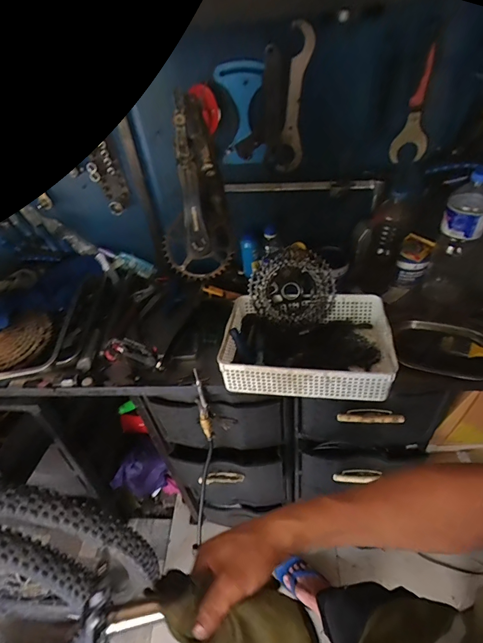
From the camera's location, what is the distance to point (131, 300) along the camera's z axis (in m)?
0.99

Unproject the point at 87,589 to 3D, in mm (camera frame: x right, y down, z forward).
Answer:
(-358, 622, 841)

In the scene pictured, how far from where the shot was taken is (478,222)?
0.75m

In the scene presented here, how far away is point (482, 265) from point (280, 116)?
1.901ft

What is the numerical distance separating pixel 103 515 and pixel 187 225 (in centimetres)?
70.3

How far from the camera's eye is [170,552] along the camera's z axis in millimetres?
1302

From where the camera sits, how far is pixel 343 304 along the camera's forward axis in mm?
836

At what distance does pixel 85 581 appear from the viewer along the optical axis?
0.85 m

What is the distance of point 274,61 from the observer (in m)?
0.71

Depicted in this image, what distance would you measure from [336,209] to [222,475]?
731 millimetres

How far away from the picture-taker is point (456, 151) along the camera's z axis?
0.82 m

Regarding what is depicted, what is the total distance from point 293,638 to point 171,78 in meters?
0.89

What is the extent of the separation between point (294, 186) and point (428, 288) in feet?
1.47

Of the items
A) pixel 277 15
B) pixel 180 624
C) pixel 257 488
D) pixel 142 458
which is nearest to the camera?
pixel 180 624

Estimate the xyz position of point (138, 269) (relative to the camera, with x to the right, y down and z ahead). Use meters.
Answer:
(-0.297, -0.149, 1.043)

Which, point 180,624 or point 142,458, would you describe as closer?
point 180,624

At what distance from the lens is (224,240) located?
71.7 centimetres

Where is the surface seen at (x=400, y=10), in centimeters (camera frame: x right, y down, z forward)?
(29.1, -57.1, 66.6)

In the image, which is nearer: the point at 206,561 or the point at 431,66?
the point at 206,561

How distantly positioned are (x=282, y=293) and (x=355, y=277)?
0.843ft

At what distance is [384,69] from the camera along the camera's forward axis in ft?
2.34

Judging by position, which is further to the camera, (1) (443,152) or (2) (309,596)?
(2) (309,596)

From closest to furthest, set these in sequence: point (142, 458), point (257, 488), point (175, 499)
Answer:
point (257, 488)
point (142, 458)
point (175, 499)
